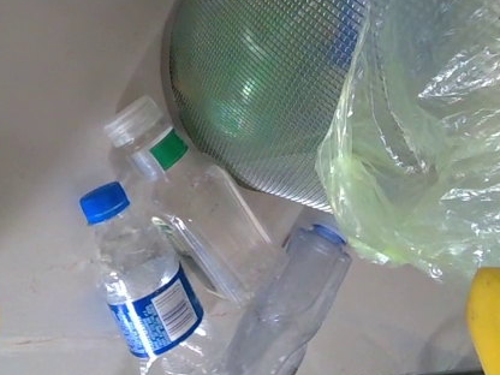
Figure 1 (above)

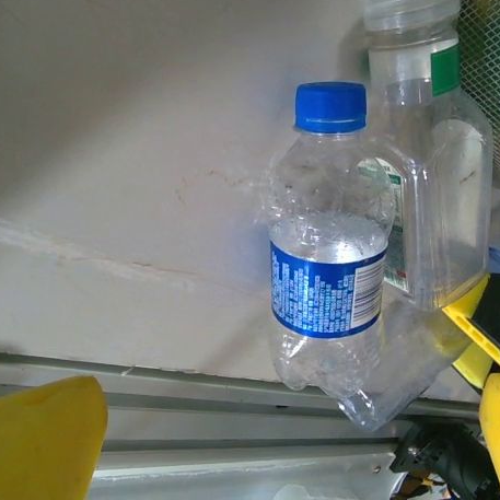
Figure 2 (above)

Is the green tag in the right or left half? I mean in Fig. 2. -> right
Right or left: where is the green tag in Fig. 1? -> left
